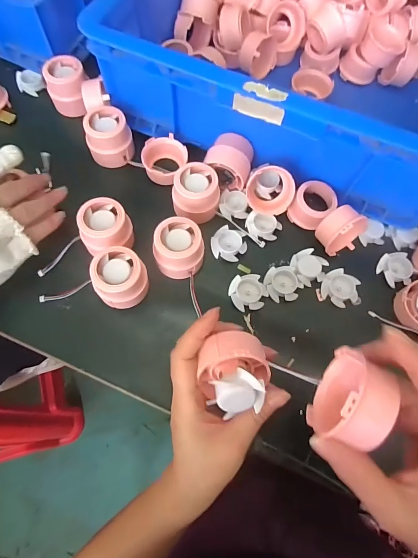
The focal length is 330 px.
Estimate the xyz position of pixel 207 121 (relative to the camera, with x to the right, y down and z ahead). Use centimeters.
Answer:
(-0.2, -18.2, 38.5)

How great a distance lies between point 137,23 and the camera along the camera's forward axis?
385 mm

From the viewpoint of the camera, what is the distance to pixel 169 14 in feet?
1.438

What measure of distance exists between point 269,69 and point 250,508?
56.0 centimetres

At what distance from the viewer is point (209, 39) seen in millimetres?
466

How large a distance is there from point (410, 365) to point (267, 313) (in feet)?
0.628

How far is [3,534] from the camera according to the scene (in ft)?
2.863

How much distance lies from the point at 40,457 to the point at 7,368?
1.787 feet

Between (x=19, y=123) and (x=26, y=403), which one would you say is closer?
(x=19, y=123)

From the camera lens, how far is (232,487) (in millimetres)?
381

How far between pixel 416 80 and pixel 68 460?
1154mm

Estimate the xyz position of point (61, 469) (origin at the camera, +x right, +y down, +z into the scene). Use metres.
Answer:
(-0.413, 0.534, 0.928)

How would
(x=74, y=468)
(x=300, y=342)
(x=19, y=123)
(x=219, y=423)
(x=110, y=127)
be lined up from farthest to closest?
1. (x=74, y=468)
2. (x=19, y=123)
3. (x=110, y=127)
4. (x=300, y=342)
5. (x=219, y=423)

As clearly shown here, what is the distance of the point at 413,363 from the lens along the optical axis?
0.555 feet

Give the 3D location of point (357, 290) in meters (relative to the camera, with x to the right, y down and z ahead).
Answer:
(0.164, 0.013, 0.367)

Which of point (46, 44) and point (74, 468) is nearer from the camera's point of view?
point (46, 44)

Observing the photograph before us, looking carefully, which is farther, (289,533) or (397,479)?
(289,533)

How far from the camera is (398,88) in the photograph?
1.549 feet

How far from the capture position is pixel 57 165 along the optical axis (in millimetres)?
439

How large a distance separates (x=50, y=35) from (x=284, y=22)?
317 mm

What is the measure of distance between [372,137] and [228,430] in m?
0.285

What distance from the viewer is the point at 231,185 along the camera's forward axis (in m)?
0.394

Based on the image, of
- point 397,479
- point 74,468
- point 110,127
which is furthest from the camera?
point 74,468
